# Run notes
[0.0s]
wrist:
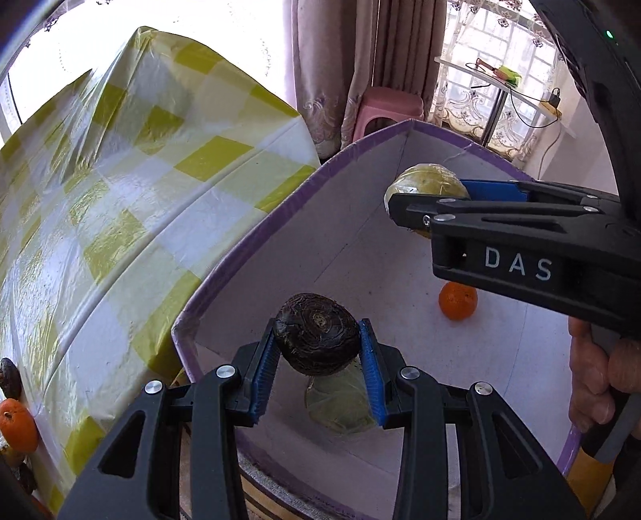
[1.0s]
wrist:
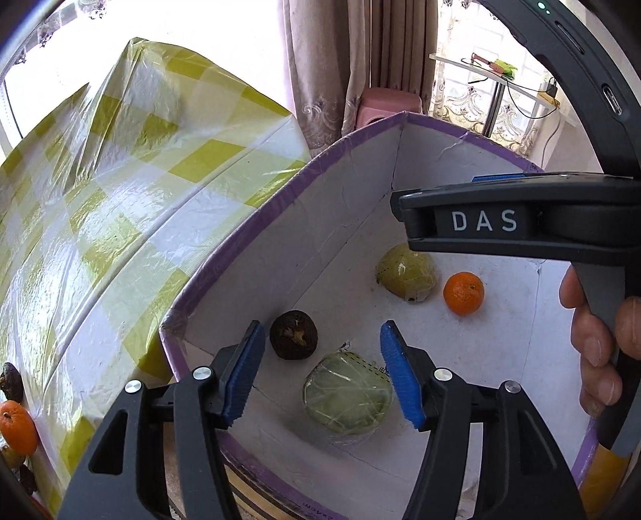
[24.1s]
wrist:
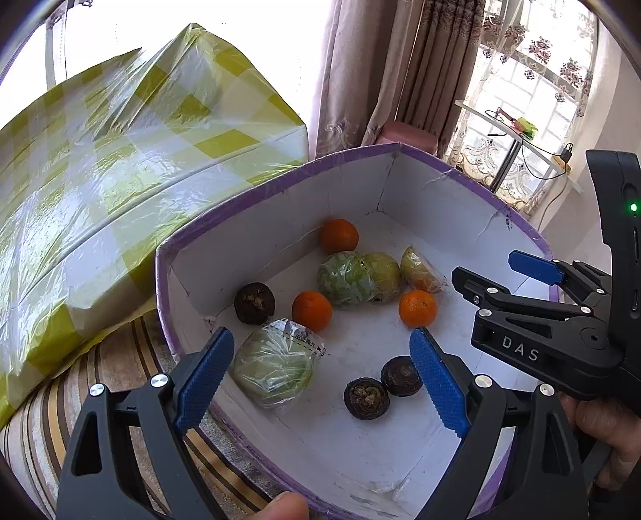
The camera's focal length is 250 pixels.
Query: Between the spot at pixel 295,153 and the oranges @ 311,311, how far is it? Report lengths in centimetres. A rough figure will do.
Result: Measured in 3D, the distance from the oranges @ 311,311 to the spot at pixel 295,153 is 15 cm.
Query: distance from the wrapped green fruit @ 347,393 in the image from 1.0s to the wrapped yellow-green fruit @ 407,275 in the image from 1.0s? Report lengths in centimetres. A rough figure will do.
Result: The distance of the wrapped green fruit @ 347,393 in the image from 1.0s from the wrapped yellow-green fruit @ 407,275 in the image from 1.0s is about 12 cm.
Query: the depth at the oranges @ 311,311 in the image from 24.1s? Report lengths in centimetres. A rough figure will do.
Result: The camera is separated from the oranges @ 311,311 in the image from 24.1s by 21 cm.
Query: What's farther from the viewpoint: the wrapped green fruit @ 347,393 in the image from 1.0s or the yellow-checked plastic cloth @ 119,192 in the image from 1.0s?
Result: Measured from the camera, the farther of the wrapped green fruit @ 347,393 in the image from 1.0s and the yellow-checked plastic cloth @ 119,192 in the image from 1.0s is the yellow-checked plastic cloth.
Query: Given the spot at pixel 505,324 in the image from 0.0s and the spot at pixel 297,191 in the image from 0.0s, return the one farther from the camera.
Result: When the spot at pixel 505,324 in the image from 0.0s and the spot at pixel 297,191 in the image from 0.0s are compared by camera distance, the farther is the spot at pixel 505,324 in the image from 0.0s.
